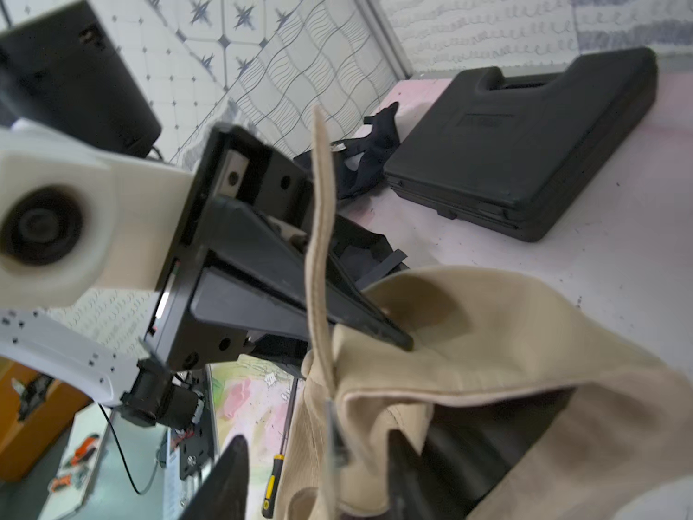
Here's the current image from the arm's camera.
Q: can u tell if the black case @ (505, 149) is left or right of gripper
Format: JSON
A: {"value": "right"}
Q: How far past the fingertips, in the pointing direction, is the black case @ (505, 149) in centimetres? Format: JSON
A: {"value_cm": 29.3}
